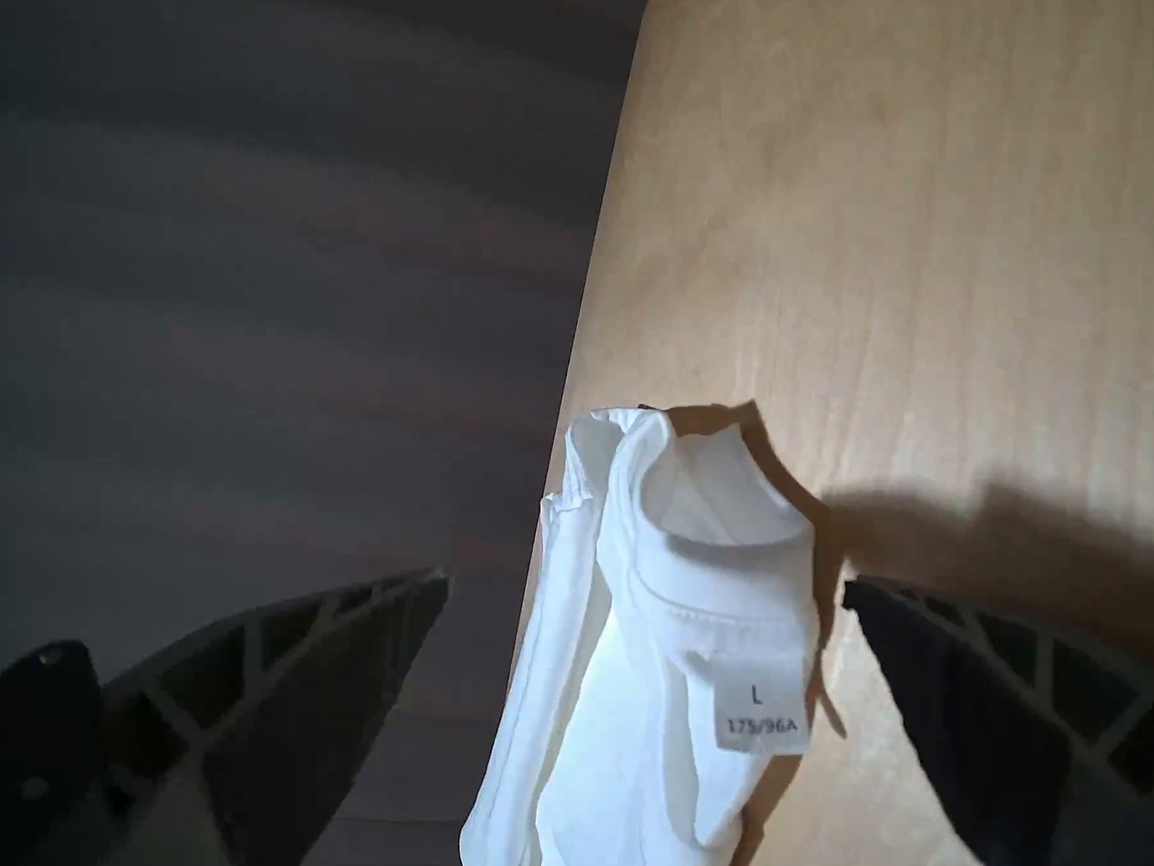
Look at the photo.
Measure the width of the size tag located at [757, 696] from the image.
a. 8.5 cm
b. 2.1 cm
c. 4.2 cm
b
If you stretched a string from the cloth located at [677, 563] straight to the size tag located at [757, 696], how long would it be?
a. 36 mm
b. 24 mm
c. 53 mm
a
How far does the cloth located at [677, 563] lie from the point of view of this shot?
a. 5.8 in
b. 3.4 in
a
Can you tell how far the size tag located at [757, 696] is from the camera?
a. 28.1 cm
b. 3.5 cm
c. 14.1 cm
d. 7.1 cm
c
